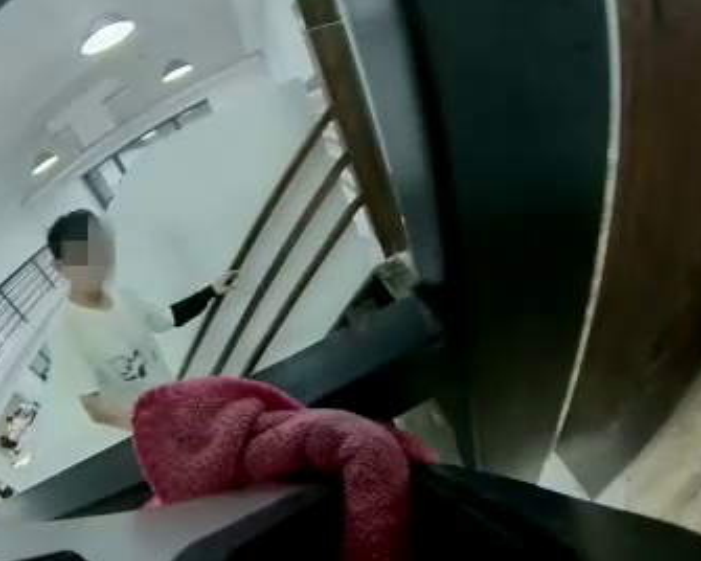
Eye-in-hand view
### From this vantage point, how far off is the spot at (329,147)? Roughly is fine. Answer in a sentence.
From the lens, the spot at (329,147) is about 5 ft away.

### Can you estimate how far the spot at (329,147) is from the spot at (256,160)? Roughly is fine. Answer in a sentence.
The actual distance between the spot at (256,160) and the spot at (329,147) is close to 1 ft.

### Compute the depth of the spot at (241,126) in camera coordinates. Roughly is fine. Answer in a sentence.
The z-distance from the camera to the spot at (241,126) is 5 ft.

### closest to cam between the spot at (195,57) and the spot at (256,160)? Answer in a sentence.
Of the spot at (195,57) and the spot at (256,160), nearest the camera position is the spot at (256,160).

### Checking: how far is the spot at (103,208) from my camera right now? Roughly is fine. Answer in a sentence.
From the lens, the spot at (103,208) is about 23 ft away.

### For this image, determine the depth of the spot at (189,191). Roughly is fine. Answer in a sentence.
The image puts the spot at (189,191) at a depth of 5 ft.

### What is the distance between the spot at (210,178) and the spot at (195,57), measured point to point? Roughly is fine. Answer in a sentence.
The distance of the spot at (210,178) from the spot at (195,57) is about 19 ft.

